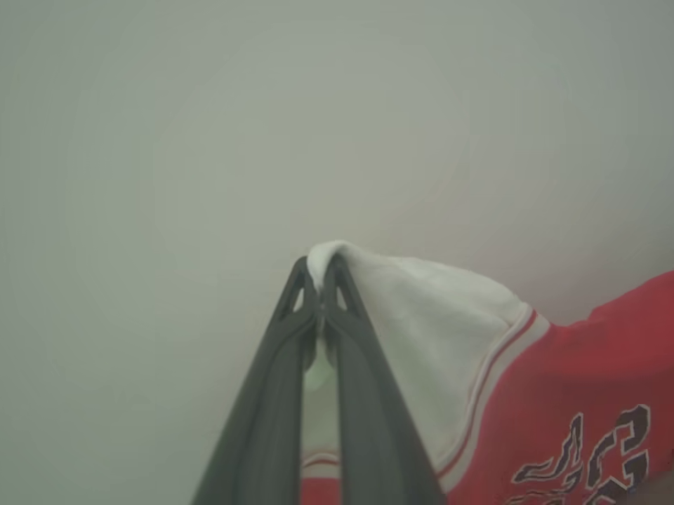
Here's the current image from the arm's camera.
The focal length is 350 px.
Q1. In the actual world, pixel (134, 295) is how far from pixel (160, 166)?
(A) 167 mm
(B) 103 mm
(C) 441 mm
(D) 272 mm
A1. B

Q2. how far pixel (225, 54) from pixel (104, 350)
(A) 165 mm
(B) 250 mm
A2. B

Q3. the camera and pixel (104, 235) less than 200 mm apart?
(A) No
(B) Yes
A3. A

